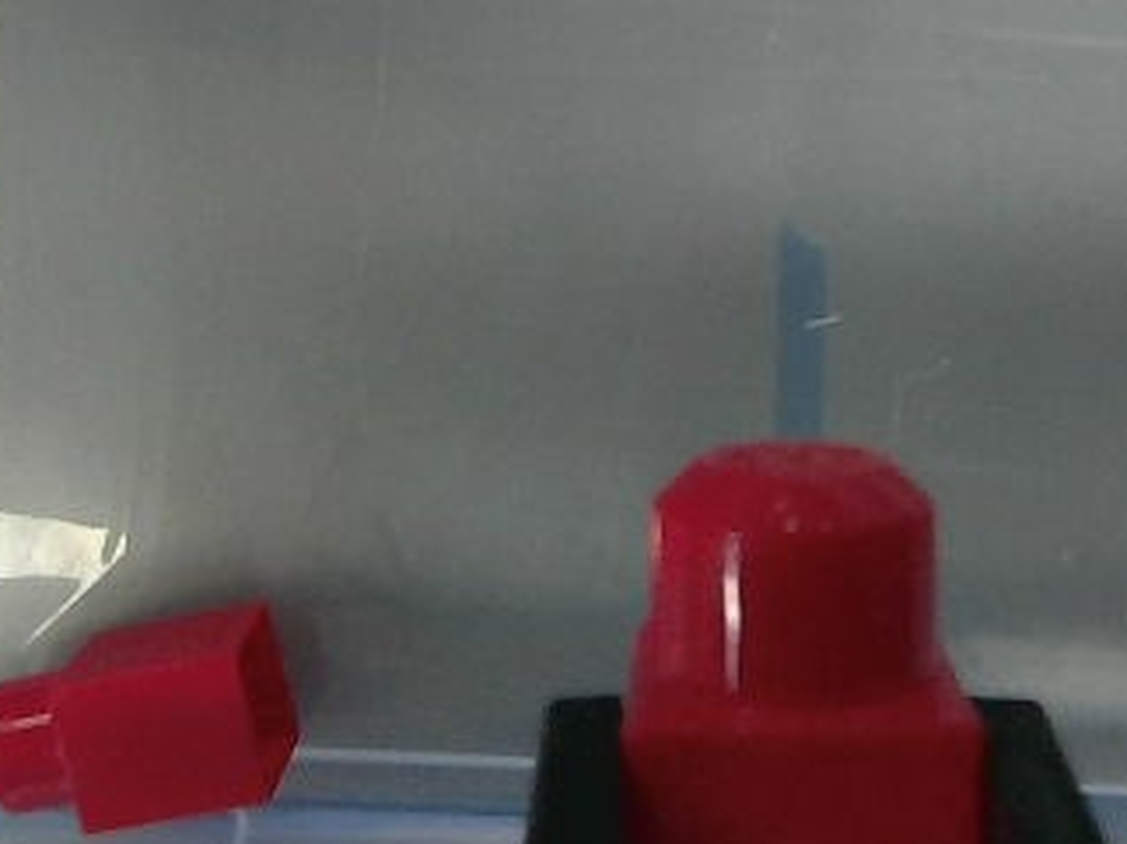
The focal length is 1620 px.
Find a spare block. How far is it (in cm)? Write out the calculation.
Location: (134, 719)
Endpoints: (114, 629), (153, 824)
Apparent span = √((153 − 114)² + (824 − 629)²) = 199 px
Actual span ≈ 3.9 cm
Depth = focal length × actual span / apparent span = 1620 × 3.9 / 199 = 31.7 cm
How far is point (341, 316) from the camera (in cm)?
33.3
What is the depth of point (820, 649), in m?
0.146
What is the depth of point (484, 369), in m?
0.334
